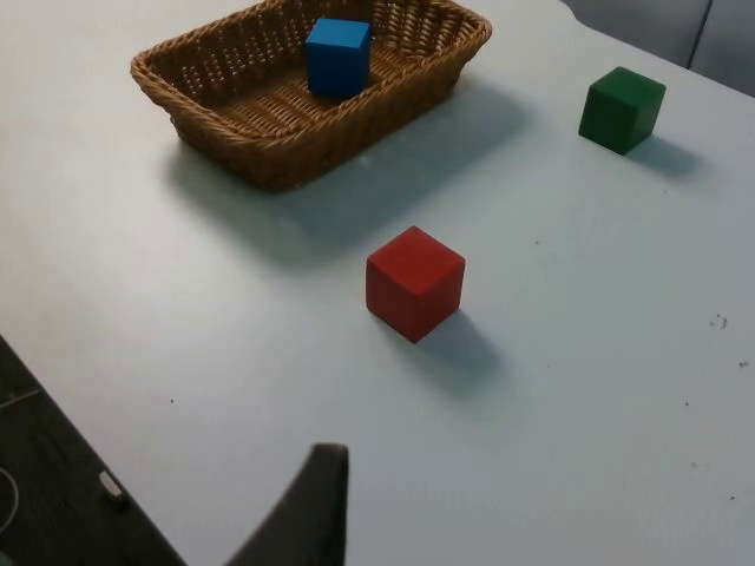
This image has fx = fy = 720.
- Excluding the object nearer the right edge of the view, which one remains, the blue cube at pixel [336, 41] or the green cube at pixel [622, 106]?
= the blue cube
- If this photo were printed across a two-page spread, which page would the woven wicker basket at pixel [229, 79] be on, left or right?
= left
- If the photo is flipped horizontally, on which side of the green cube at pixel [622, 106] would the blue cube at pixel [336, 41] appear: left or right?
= right
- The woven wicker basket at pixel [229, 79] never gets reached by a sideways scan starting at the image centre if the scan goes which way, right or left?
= right
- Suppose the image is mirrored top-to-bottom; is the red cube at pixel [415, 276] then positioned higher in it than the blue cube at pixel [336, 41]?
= yes
